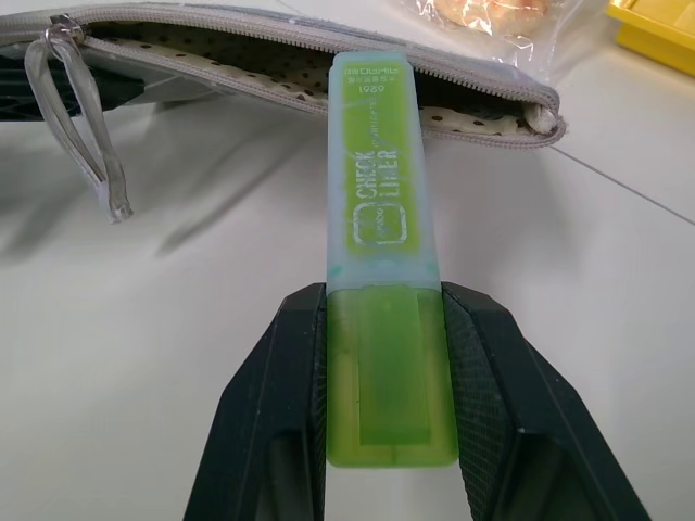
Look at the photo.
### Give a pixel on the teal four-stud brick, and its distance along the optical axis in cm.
No teal four-stud brick in view, so I can't say.

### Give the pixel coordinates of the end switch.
The camera can't see the end switch from here.

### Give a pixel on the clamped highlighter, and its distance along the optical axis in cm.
<380, 271>, 9 centimetres

